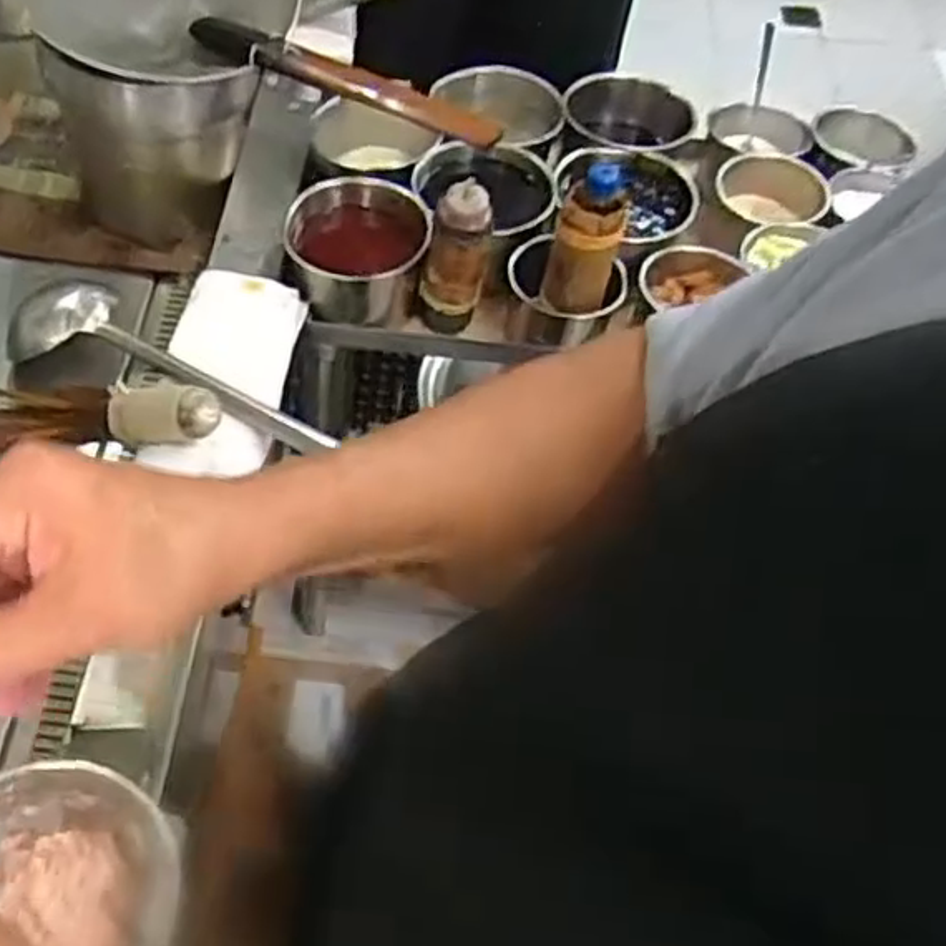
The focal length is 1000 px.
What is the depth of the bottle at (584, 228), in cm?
100.6
